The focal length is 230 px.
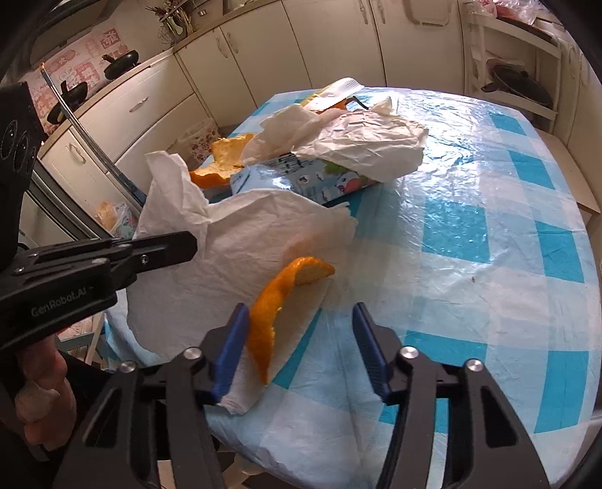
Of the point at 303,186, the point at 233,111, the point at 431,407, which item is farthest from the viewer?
the point at 233,111

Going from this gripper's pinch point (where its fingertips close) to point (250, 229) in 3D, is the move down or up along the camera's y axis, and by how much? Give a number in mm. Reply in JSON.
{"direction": "up", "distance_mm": 50}

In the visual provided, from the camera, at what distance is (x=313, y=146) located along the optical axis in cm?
14.6

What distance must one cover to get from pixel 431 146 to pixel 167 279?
267mm

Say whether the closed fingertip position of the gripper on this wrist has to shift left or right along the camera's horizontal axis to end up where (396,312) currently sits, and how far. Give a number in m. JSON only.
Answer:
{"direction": "right", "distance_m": 0.056}

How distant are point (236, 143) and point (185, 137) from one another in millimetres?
1065

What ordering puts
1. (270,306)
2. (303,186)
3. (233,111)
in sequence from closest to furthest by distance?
(270,306) < (303,186) < (233,111)

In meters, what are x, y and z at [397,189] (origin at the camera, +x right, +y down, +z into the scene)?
(0.082, -0.054, 0.182)

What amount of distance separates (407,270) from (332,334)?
6.4 cm

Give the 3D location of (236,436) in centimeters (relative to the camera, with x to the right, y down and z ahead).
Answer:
(-4.0, 11.4, 10.5)

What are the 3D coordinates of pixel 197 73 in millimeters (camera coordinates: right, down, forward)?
(-620, -1065, 971)

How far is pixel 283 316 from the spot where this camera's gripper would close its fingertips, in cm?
2.2

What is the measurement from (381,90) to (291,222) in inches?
13.20

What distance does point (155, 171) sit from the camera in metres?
0.118

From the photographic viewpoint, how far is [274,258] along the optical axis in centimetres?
13.9

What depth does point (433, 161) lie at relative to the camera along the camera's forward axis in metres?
0.188

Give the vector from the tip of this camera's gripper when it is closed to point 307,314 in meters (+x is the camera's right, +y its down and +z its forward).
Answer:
(0.003, 0.003, 0.015)

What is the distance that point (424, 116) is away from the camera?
236 millimetres

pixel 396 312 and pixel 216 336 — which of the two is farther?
pixel 396 312

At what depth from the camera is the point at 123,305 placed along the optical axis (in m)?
0.193

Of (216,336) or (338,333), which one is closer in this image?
(216,336)

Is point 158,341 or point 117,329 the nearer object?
point 158,341

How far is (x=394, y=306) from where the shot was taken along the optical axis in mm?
131

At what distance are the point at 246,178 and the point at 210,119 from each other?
1.216 m

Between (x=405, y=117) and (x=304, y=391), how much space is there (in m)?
0.316

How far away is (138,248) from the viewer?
0.102 m

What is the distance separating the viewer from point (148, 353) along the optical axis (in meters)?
0.153
